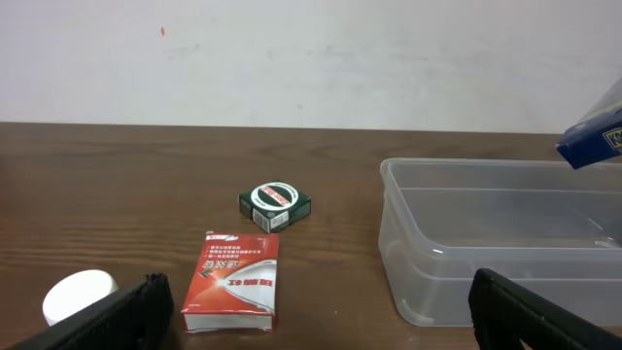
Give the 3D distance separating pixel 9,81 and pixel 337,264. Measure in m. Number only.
0.655

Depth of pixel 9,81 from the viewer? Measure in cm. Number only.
54.9

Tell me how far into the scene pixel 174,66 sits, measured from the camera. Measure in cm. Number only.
55.1

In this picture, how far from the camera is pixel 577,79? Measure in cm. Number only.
60.0

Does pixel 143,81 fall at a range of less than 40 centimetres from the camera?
No

